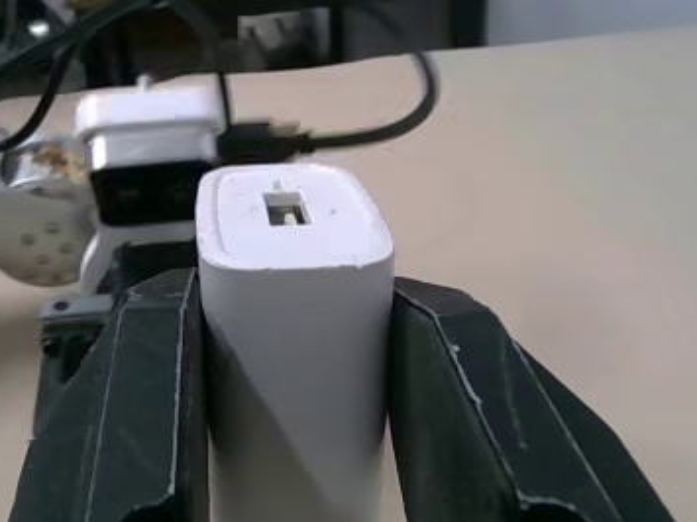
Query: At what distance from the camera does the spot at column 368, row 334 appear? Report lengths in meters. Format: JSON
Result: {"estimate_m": 0.088}
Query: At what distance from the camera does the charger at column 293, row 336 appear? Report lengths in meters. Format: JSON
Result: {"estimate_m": 0.086}
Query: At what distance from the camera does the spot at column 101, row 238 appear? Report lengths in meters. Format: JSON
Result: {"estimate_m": 0.274}
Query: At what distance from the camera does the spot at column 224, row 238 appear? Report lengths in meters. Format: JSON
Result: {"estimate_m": 0.089}
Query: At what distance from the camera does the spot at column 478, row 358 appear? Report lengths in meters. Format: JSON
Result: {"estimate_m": 0.076}
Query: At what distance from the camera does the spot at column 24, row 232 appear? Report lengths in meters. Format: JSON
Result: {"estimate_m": 0.320}
